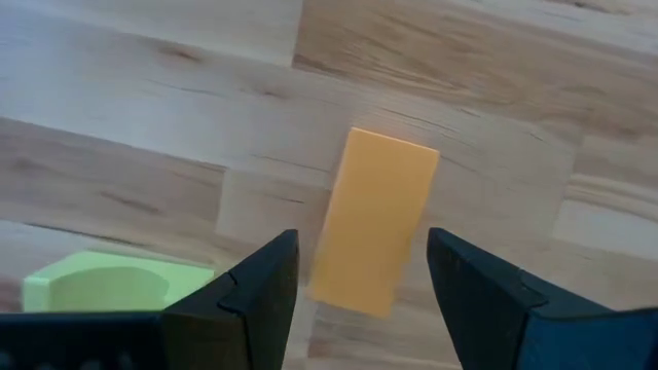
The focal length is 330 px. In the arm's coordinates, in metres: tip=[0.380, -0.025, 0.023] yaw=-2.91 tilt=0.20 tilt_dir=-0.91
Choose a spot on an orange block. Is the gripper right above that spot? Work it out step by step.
Orange block: at (372, 222)
Where the gripper would land: (368, 235)
Error right in the image ≈ 0.001 m
Error up in the image ≈ 0.005 m
Image right, in the arm's axes = (cos(yaw), sin(yaw)) = (cos(-2.91), sin(-2.91)) = (-0.973, -0.230)
Image up, in the arm's axes = (-sin(yaw), cos(yaw)) = (0.230, -0.973)
Move = error right × image right + error up × image up = 0.001 × (-0.973, -0.230) + 0.005 × (0.230, -0.973) = (0.000, -0.005) m
New position = tip + move = (0.380, -0.025) + (0.000, -0.005) = (0.380, -0.030) m
Distance to move = √(0.000² + (-0.005)²) = 0.005 m
Lined up (within 0.02 m)? 0.005 < 0.02, so yes
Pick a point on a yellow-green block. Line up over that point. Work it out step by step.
Yellow-green block: at (113, 283)
Where the gripper would land: (368, 235)
Error right in the image ≈ -0.101 m
Error up in the image ≈ -0.023 m
Image right, in the arm's axes = (cos(yaw), sin(yaw)) = (cos(-2.91), sin(-2.91)) = (-0.973, -0.230)
Image up, in the arm's axes = (-sin(yaw), cos(yaw)) = (0.230, -0.973)
Move = error right × image right + error up × image up = -0.101 × (-0.973, -0.230) + (-0.023) × (0.230, -0.973) = (0.093, 0.046) m
New position = tip + move = (0.380, -0.025) + (0.093, 0.046) = (0.473, 0.021) m
Distance to move = √(0.093² + 0.046²) = 0.104 m
Lined up before the move (within 0.02 m)? 0.104 ≥ 0.02, so no
